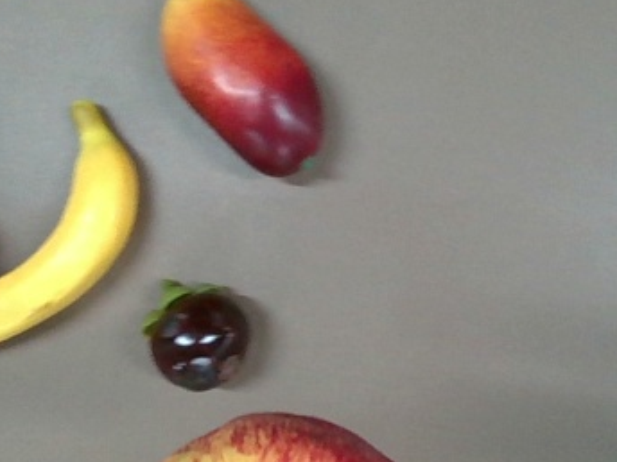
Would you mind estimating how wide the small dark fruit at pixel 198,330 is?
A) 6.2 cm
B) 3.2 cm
A
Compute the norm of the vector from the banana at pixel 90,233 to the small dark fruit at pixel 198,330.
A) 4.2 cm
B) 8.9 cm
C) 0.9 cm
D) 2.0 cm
B
